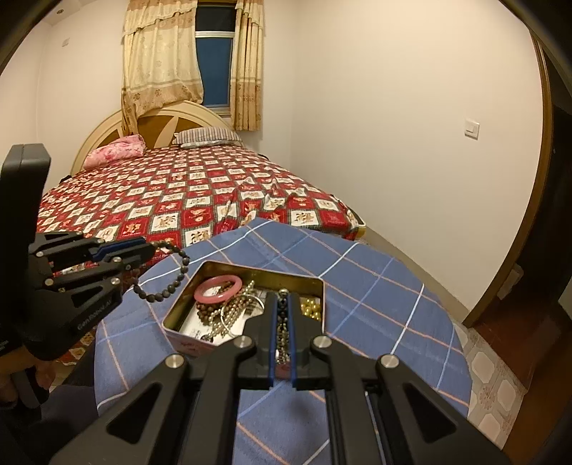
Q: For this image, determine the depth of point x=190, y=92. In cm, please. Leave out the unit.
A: 170.3
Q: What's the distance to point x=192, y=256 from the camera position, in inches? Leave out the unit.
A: 16.6
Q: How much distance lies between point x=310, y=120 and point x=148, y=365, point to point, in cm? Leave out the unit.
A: 238.2
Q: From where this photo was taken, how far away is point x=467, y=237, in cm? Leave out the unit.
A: 90.4
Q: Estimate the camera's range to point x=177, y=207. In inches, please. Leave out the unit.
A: 23.8
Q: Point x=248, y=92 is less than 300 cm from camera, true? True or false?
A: true
